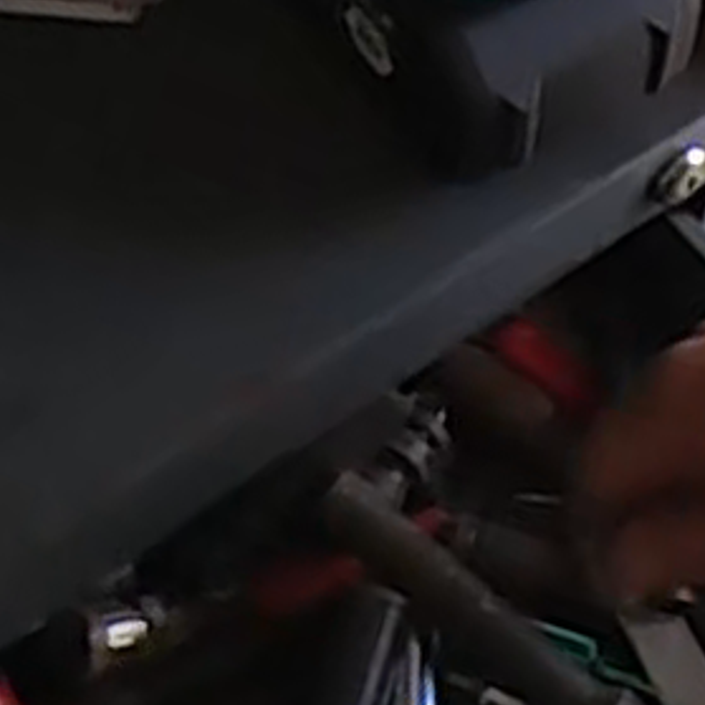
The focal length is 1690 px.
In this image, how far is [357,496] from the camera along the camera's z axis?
51.4 cm

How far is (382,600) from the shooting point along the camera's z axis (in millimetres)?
502

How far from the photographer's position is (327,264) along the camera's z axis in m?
0.461

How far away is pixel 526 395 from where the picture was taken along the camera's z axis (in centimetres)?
55.4

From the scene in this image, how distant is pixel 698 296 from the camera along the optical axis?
0.570 metres

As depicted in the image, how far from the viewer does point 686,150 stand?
0.494 metres

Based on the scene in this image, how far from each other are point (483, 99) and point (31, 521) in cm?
15.6

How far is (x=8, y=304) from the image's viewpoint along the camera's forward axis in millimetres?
452

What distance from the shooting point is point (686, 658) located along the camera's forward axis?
1.653 ft

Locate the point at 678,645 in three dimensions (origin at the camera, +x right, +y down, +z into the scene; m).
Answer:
(0.098, 0.088, 0.506)

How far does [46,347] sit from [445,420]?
0.153 metres

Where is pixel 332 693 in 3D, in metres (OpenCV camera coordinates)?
(-0.005, 0.098, 0.496)

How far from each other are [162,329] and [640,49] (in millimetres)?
148

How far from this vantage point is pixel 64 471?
1.451 feet

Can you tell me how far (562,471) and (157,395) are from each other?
6.41 inches

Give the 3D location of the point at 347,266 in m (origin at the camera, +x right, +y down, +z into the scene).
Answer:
(-0.001, -0.023, 0.459)
